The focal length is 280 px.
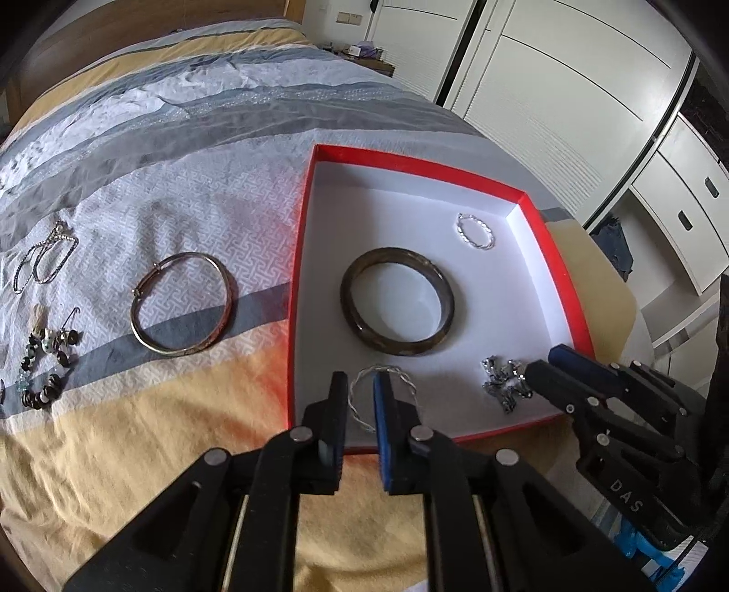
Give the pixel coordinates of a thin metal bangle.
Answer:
(182, 307)

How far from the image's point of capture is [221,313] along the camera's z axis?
0.478ft

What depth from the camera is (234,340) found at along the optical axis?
14.1cm

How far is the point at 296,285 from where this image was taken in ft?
0.44

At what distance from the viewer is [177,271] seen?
0.15 meters

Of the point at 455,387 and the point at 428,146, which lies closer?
the point at 455,387

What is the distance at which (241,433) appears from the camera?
11.7cm

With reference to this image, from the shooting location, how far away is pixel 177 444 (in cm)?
10.3

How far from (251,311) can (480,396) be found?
0.483 ft

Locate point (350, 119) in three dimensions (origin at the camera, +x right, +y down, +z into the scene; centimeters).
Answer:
(-1.4, -23.7, 29.8)

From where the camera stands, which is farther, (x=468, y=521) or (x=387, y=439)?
(x=387, y=439)

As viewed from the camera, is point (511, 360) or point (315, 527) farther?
point (511, 360)

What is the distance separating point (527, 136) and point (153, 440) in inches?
49.97

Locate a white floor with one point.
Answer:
(649,275)

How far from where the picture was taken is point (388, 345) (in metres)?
0.15

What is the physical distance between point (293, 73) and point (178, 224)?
1.792ft

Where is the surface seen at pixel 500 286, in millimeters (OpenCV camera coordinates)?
(113, -16, 206)

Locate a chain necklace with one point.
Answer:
(43,262)

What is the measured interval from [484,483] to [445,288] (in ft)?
0.45

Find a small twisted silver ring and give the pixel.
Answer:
(475, 231)

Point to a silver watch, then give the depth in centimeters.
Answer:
(503, 385), 15.8 centimeters

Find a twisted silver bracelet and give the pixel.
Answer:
(403, 376)

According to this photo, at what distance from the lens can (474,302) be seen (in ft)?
0.63
